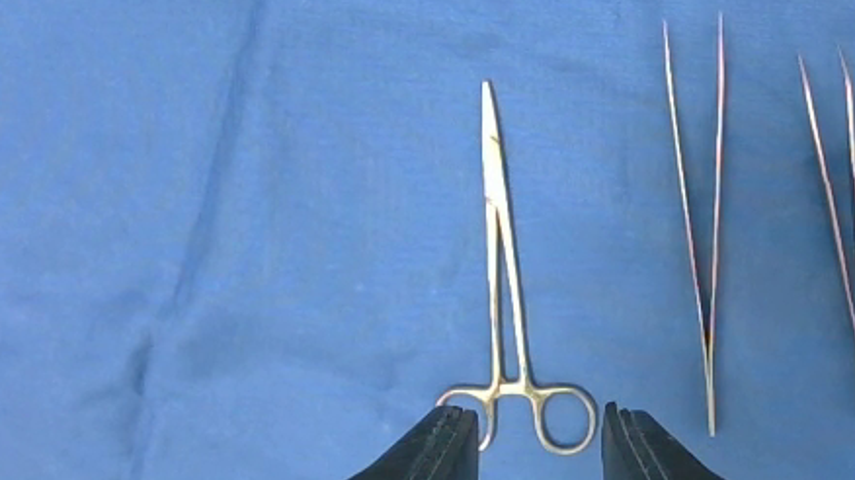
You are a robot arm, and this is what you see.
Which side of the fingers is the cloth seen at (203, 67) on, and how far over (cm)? left by 11cm
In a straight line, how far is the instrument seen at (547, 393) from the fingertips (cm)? 12cm
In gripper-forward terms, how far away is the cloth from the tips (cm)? 14cm
